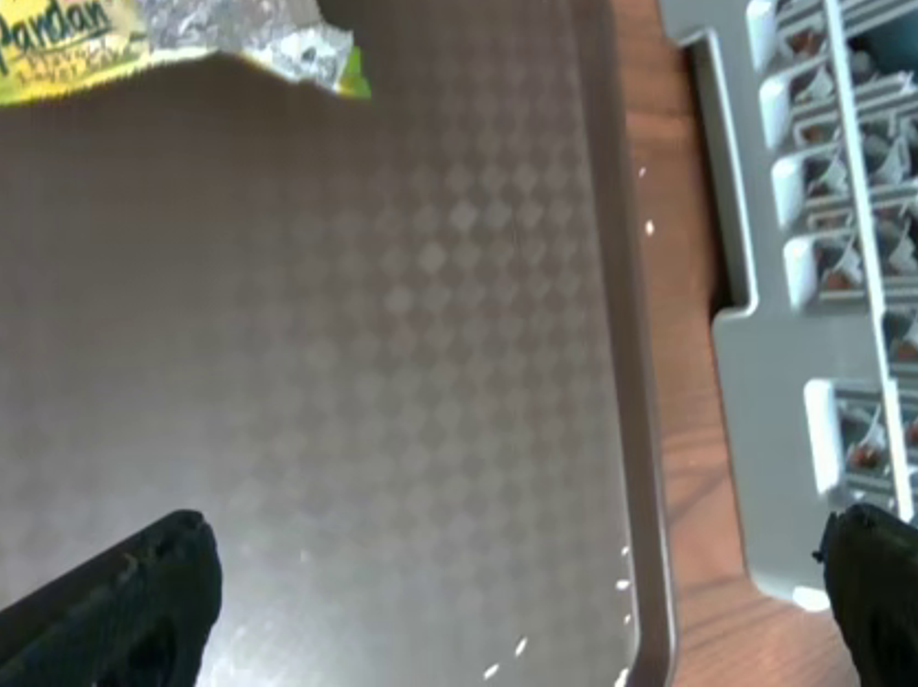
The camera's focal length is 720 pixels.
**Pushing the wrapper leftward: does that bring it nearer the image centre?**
No.

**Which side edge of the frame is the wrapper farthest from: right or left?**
Right.

